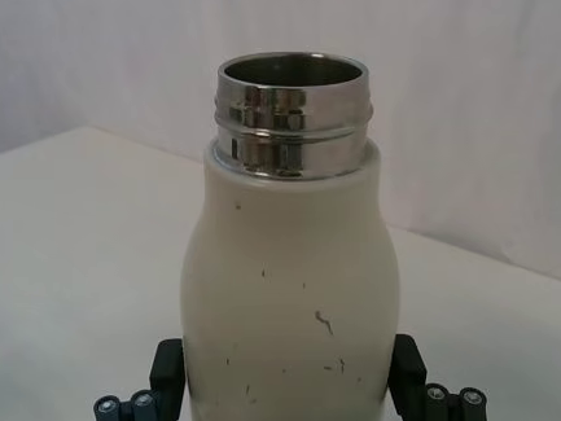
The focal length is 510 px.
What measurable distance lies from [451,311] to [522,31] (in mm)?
210

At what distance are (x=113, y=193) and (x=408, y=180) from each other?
315 mm

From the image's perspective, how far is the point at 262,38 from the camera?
18.91 inches

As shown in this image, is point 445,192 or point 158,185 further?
point 158,185

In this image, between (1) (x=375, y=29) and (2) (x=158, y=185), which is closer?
(1) (x=375, y=29)

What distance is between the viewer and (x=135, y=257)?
451 mm

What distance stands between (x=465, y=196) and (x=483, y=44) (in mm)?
128

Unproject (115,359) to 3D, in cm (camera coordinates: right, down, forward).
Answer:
(-11.1, 10.0, 34.5)

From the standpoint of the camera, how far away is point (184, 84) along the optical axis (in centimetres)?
56.7

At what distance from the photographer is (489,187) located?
0.42m

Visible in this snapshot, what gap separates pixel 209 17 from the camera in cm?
50.4

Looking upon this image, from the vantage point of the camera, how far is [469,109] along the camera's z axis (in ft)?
1.31

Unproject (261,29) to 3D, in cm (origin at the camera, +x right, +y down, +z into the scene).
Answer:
(-1.9, -17.3, 47.7)

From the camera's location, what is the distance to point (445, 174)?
43.9 cm

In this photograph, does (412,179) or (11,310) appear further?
(412,179)

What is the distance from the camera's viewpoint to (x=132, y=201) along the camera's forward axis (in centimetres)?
54.3

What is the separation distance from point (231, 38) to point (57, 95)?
0.35 metres
